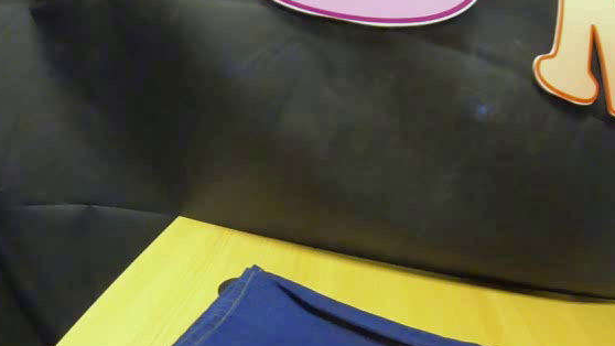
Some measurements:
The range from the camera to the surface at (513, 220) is 16.5 inches.
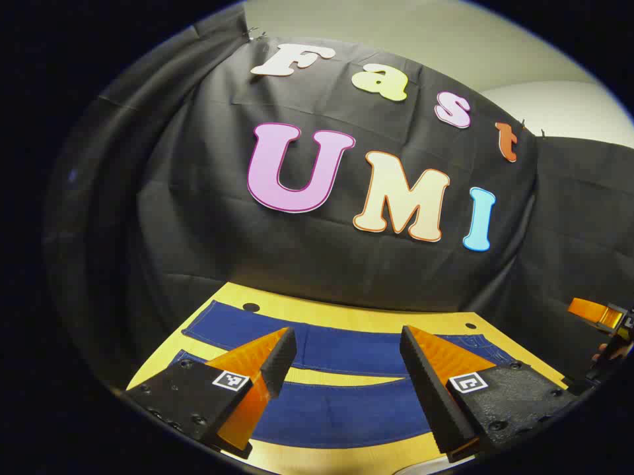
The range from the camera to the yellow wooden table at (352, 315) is 25.3 inches.
